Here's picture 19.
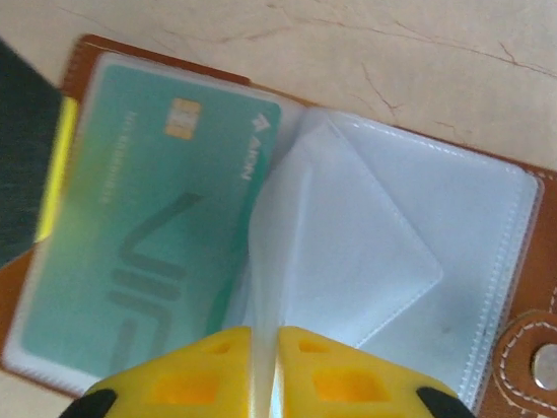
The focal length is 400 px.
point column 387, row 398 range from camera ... 6.4cm
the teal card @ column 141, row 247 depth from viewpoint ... 11.0cm
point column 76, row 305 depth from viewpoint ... 11.3cm
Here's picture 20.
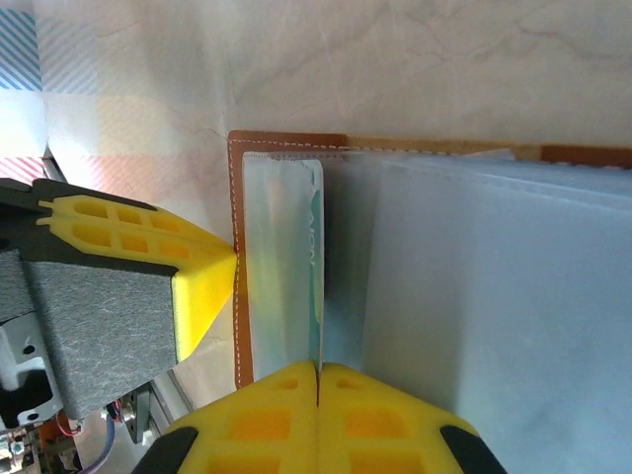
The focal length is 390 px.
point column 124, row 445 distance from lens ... 34.5cm
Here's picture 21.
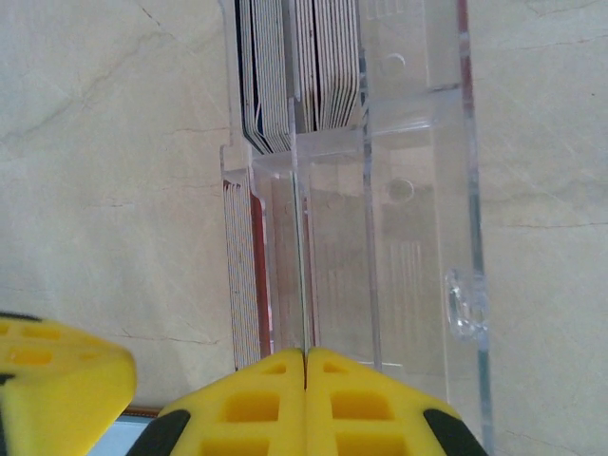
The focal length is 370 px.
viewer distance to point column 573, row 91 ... 15.2cm
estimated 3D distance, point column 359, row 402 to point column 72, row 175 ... 24.0cm
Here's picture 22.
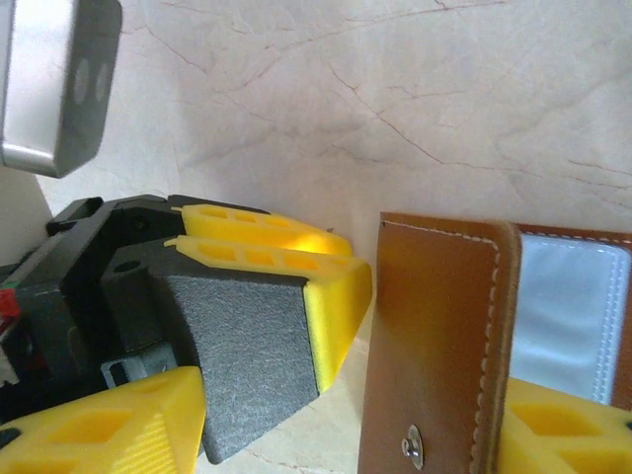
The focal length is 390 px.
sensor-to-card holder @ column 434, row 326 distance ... 7.5cm
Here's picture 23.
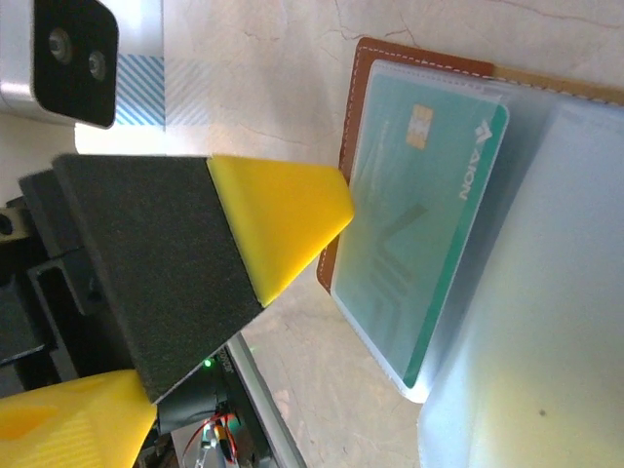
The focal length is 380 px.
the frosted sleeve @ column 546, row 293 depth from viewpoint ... 8.1cm
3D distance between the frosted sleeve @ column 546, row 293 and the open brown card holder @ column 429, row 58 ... 7.4cm
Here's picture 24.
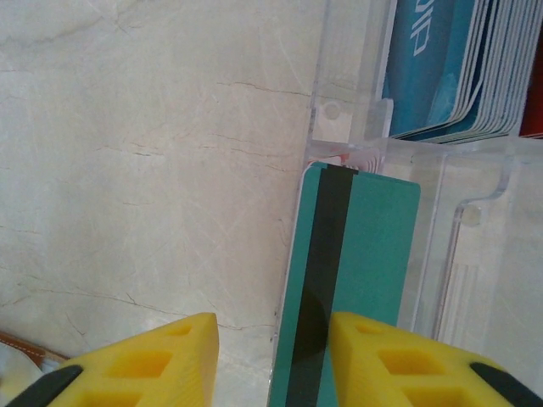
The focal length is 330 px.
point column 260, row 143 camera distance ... 16.1cm
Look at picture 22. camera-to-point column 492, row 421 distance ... 6.1cm
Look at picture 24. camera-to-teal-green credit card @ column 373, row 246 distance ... 9.1cm
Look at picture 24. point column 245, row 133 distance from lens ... 16.3cm
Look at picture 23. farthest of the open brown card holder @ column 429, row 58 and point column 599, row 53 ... the open brown card holder @ column 429, row 58
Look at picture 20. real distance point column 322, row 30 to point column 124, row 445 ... 38.3cm
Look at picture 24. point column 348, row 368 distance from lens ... 7.4cm
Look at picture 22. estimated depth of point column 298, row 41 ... 16.0cm
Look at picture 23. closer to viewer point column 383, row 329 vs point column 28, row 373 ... point column 28, row 373
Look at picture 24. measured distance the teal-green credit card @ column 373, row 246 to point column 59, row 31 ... 20.1cm
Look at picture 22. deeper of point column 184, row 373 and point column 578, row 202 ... point column 578, row 202
